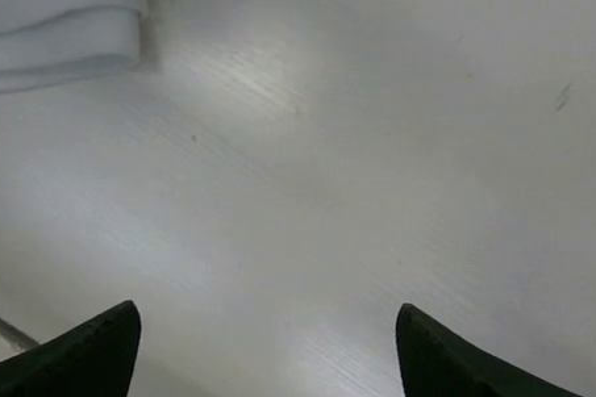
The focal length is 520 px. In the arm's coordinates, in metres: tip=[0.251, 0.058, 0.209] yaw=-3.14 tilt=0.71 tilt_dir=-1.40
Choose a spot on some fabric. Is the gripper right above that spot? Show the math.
Fabric: pixel (28, 11)
Spot straight below the gripper: (322, 224)
Offset right in the picture ≈ -0.200 m
Offset up in the picture ≈ 0.140 m
Picture right, in the arm's axes = (cos(yaw), sin(yaw)) = (cos(-3.14), sin(-3.14)) = (-1.000, -0.002)
Picture up, in the arm's axes = (-sin(yaw), cos(yaw)) = (0.002, -1.000)
Move = offset right × picture right + offset up × picture up = -0.200 × (-1.000, -0.002) + 0.140 × (0.002, -1.000) = (0.200, -0.140) m
Target = tip + move = (0.251, 0.058) + (0.200, -0.140) = (0.451, -0.082) m
Length of the move = √(0.200² + (-0.140)²) = 0.244 m
Lined up (within 0.02 m)? 0.244 ≥ 0.02, so no
